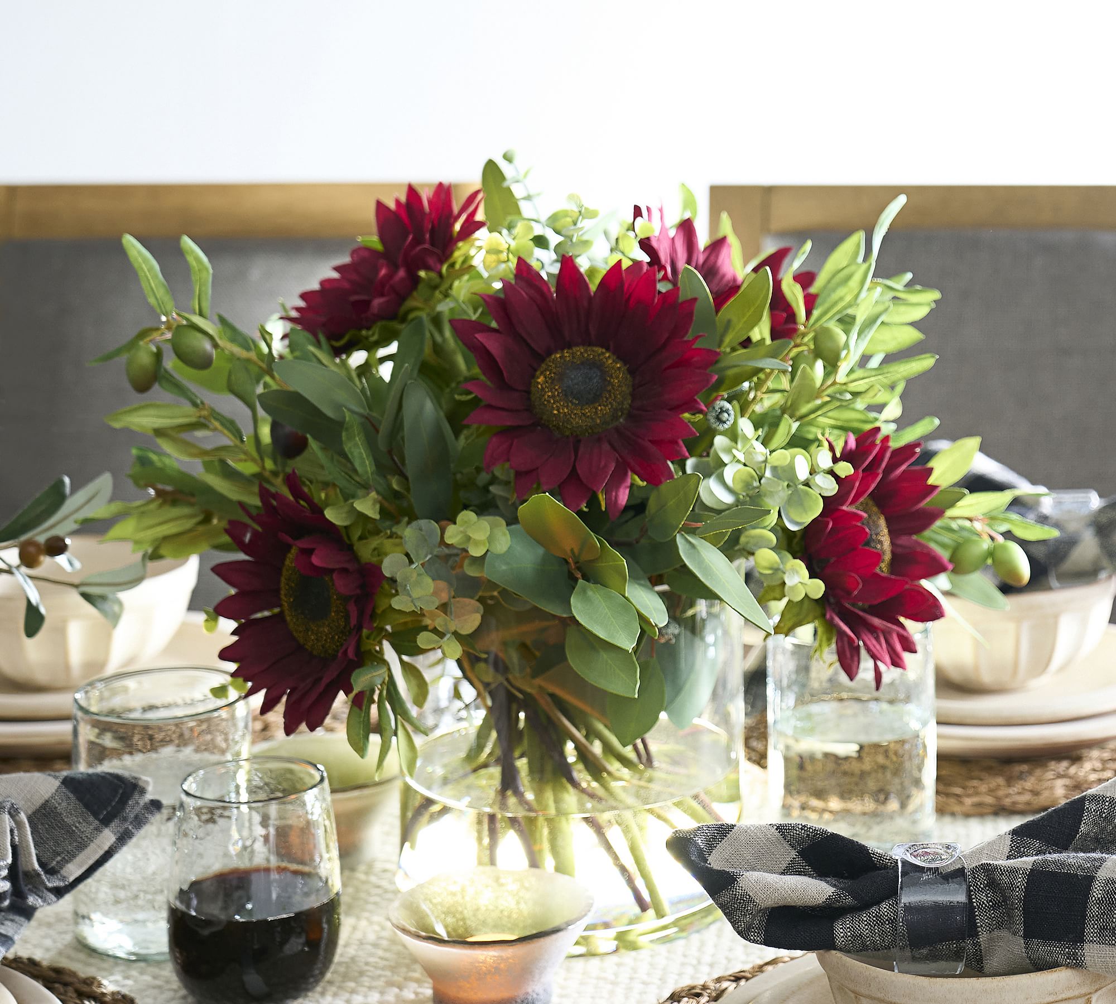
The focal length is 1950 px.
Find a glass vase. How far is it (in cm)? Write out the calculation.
Pixel: (585, 774)
Edge pixels: (400, 848), (742, 710)
Span in the image = sqrt((742 - 400)**2 + (848 - 710)**2) = 369 px
Real span ~ 16.5 cm
Distance = focal length * real span / span in the image = 1950 * 16.5 / 369 = 87.2 cm
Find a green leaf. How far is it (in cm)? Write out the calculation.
Pixel: (426, 452)
Edge pixels: (416, 380), (436, 519)
Span in the image = sqrt((436 - 416)**2 + (519 - 380)**2) = 140 px
Real span ~ 5.9 cm
Distance = focal length * real span / span in the image = 1950 * 5.9 / 140 = 82.2 cm
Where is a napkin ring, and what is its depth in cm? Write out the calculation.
Pixel: (931, 909)
Edge pixels: (929, 842), (931, 975)
Span in the image = sqrt((931 - 929)**2 + (975 - 842)**2) = 133 px
Real span ~ 4.8 cm
Distance = focal length * real span / span in the image = 1950 * 4.8 / 133 = 70.4 cm
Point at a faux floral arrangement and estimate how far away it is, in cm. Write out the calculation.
Pixel: (547, 464)
Edge pixels: (131, 471), (968, 457)
Span in the image = sqrt((968 - 131)**2 + (471 - 457)**2) = 837 px
Real span ~ 35.6 cm
Distance = focal length * real span / span in the image = 1950 * 35.6 / 837 = 82.9 cm
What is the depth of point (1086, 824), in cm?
77.4
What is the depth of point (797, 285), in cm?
86.4
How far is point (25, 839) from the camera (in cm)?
81.6
